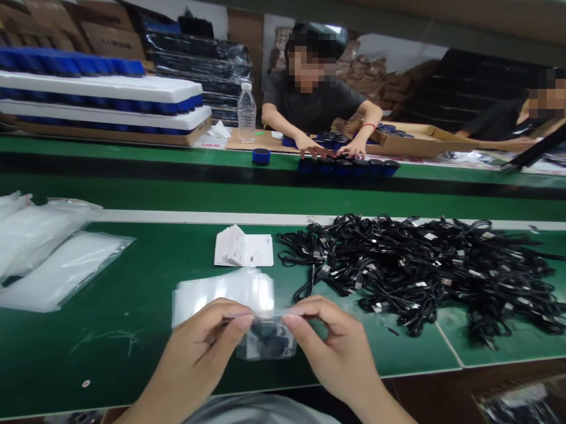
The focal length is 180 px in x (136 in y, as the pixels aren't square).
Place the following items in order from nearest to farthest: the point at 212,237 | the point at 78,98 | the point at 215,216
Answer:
the point at 212,237, the point at 215,216, the point at 78,98

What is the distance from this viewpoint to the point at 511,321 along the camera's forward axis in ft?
0.971

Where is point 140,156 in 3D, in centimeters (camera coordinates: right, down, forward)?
(-47.8, -24.7, 62.4)

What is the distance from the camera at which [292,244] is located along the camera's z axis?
356 mm

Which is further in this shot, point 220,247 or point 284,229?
point 284,229

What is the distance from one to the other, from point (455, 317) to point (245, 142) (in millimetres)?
846

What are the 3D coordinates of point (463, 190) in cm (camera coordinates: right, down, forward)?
(99.8, -15.6, 100.9)

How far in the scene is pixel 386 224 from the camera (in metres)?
0.381

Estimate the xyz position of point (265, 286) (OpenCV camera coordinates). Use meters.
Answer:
(-0.027, 0.154, 0.287)

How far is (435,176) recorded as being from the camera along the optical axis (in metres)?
0.756

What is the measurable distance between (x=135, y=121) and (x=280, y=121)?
0.465 m

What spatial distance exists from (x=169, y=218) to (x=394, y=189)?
88.4 centimetres

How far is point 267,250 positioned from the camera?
346mm

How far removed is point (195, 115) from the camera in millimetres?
663

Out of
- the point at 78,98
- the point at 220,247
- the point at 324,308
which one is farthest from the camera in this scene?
the point at 78,98

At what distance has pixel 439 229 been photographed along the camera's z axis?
0.354 metres

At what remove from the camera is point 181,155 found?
0.658 meters

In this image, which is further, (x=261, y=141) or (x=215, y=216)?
(x=261, y=141)

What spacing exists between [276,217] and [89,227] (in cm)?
35.9

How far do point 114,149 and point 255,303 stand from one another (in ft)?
2.550

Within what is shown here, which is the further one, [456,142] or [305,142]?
[456,142]

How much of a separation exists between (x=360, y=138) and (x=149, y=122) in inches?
28.62

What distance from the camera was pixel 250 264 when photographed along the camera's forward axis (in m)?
0.322
